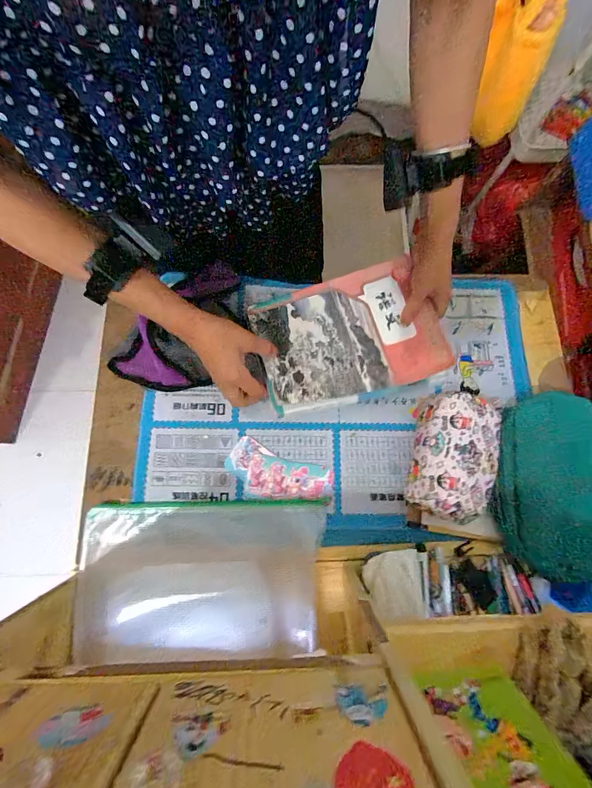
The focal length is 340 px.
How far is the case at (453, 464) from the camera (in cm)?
46.0
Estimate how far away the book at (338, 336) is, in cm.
48.4
